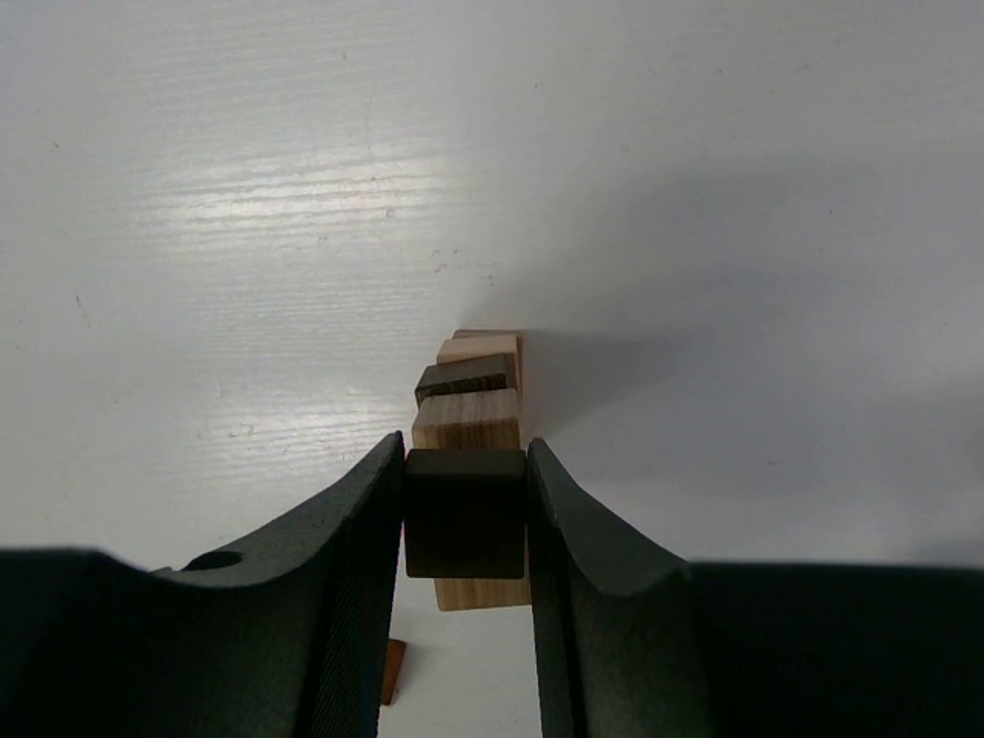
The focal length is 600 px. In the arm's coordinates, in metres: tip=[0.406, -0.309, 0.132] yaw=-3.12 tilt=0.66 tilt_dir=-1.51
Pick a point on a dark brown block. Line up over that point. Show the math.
Dark brown block: pixel (463, 495)
Where the gripper would land: (465, 444)
Error right in the picture ≈ 0.000 m
Error up in the picture ≈ -0.008 m
Picture right, in the arm's axes = (cos(yaw), sin(yaw)) = (cos(-3.12), sin(-3.12)) = (-1.000, -0.022)
Picture up, in the arm's axes = (-sin(yaw), cos(yaw)) = (0.022, -1.000)
Move = error right × picture right + error up × picture up = 0.000 × (-1.000, -0.022) + (-0.008) × (0.022, -1.000) = (0.000, 0.008) m
Goal = tip + move = (0.406, -0.309) + (0.000, 0.008) = (0.406, -0.301) m
Distance to move = √(0.000² + 0.008²) = 0.008 m
Lined up before moving (within 0.02 m)? 0.008 < 0.02, so yes
